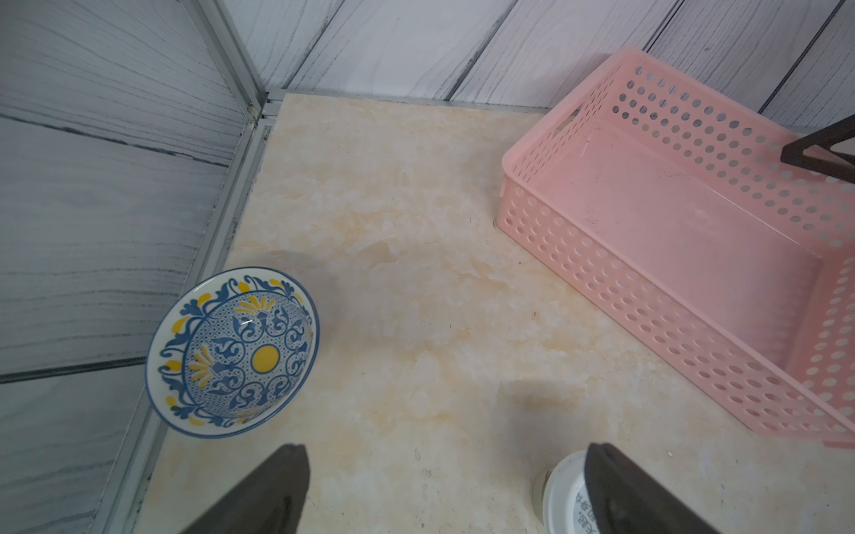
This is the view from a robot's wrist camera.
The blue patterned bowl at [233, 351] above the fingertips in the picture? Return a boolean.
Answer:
true
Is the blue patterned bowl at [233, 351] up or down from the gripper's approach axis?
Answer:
down
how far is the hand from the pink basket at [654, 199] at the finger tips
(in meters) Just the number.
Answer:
0.402
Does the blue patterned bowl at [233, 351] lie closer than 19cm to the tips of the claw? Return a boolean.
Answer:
false
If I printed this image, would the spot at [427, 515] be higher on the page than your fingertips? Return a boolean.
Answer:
false
